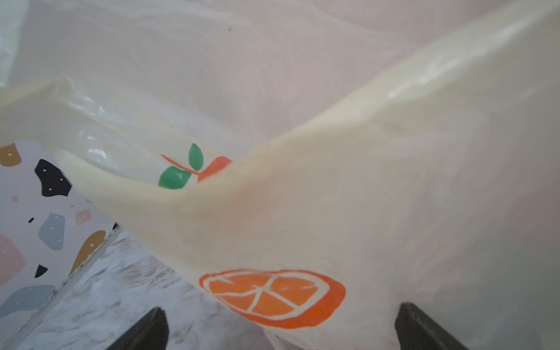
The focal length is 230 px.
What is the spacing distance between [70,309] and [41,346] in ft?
0.09

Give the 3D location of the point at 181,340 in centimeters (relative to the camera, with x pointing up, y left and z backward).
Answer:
(-12.3, 7.8, -18.1)

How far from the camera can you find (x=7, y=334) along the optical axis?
22.8 centimetres

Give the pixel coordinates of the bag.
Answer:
(349, 192)

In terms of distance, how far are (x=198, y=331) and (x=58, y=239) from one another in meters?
0.21

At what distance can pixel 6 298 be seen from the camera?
0.23 meters

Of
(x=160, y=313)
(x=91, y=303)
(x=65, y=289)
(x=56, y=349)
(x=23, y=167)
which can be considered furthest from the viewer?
(x=65, y=289)

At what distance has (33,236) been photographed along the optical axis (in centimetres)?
24.7

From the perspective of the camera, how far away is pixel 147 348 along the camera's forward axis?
0.249ft

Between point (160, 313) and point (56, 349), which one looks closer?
point (160, 313)

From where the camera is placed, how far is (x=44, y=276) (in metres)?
0.26

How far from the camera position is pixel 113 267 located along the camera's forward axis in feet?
0.77

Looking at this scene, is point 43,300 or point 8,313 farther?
point 43,300

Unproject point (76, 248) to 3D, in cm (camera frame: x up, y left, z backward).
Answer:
(-8.5, 25.0, -28.8)

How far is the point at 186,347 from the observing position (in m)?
0.18

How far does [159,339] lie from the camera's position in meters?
0.08

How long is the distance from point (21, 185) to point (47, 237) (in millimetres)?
59

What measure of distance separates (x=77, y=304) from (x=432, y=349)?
0.28m
